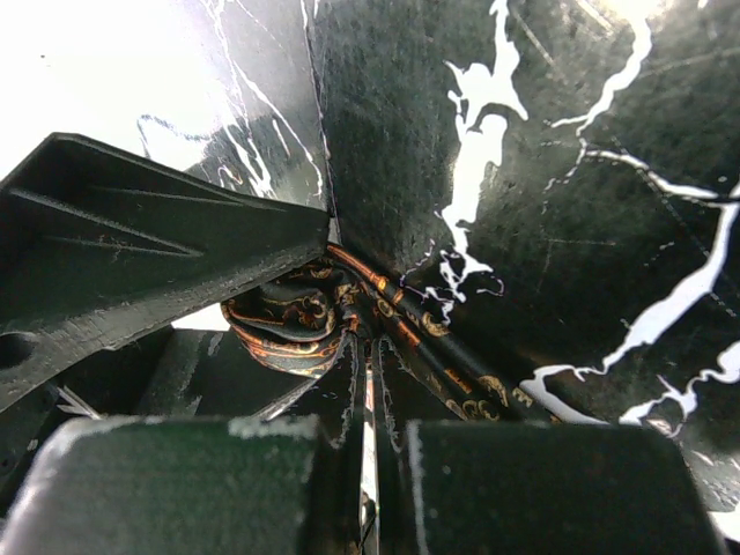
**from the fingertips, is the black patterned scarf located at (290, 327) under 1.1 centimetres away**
no

